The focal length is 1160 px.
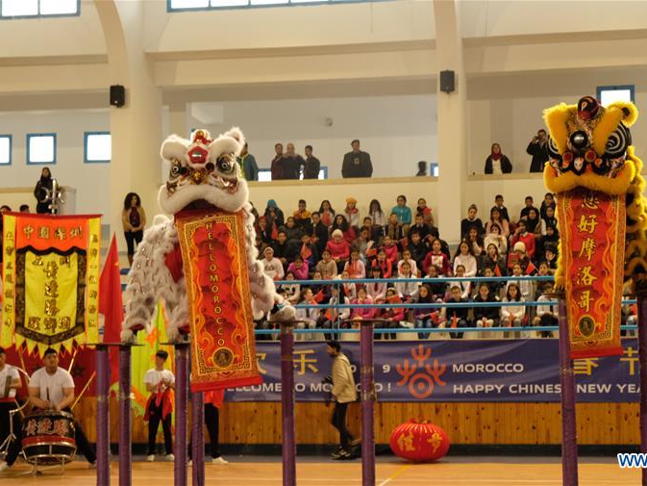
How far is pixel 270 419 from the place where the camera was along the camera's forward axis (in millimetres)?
15627

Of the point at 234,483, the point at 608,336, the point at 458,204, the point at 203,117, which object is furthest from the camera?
the point at 203,117

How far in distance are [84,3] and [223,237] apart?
15.6 meters

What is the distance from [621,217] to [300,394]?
8.71 meters

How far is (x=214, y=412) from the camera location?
14564mm

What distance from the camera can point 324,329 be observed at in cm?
1545

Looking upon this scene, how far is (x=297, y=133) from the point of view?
2874 centimetres

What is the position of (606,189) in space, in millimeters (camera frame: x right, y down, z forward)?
(1818, -346, 7417)

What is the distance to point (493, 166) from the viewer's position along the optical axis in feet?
72.7

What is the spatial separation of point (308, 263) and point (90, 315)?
17.8 ft

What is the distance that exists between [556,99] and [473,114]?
176 cm

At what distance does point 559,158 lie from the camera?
7.62m

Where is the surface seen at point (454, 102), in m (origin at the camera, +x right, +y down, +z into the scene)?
(2.41, -2.59, 21.27)

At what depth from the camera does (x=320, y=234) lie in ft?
67.1

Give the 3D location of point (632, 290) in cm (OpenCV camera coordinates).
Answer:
(204, 31, 763)

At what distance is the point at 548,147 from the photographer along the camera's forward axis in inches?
305

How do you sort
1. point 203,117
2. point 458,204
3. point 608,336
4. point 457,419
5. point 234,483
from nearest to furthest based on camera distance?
point 608,336, point 234,483, point 457,419, point 458,204, point 203,117

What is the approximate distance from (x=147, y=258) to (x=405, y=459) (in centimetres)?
707

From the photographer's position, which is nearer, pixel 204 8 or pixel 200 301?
pixel 200 301

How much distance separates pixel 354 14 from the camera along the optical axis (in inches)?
865

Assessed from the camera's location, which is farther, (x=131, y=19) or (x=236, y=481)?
(x=131, y=19)

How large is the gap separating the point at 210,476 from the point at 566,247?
22.8ft

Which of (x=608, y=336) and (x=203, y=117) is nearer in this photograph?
(x=608, y=336)
